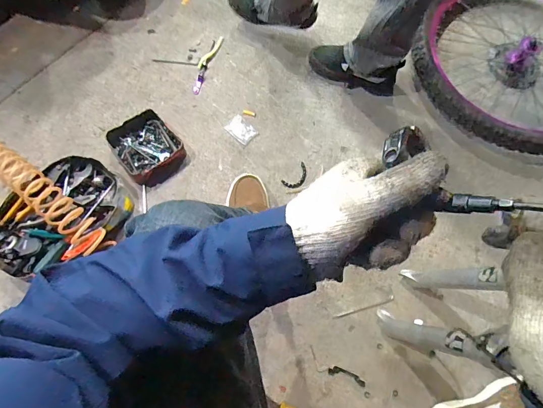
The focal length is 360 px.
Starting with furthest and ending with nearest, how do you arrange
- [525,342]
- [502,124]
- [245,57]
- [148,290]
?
1. [245,57]
2. [502,124]
3. [148,290]
4. [525,342]

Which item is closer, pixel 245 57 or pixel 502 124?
pixel 502 124

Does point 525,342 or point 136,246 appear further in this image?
point 136,246

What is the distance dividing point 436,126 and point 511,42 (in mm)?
382

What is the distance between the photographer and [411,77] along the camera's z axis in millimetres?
1044

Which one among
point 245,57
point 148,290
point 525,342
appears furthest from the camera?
point 245,57

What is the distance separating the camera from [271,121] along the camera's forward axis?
99.5cm

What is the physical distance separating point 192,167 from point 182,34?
1.337 ft

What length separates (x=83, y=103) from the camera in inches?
37.80

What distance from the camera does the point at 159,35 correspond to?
3.365 feet

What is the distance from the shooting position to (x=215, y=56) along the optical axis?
1.032 meters

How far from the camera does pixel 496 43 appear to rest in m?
1.071

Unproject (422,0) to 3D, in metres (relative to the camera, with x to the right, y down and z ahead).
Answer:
(0.342, -0.462, 0.810)

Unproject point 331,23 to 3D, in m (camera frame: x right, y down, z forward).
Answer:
(0.183, -0.545, 1.079)

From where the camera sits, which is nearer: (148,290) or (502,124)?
(148,290)

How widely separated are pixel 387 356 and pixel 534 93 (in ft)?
2.794

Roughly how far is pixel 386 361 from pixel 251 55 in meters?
0.898

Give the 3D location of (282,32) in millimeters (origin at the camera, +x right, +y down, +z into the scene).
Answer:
(34, -514, 1065)

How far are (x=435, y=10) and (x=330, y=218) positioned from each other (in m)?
1.064

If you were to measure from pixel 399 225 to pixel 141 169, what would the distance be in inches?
30.37

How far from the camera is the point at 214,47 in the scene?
3.410 feet

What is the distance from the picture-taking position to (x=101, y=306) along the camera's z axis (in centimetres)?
29.1

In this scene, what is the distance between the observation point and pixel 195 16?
3.455ft
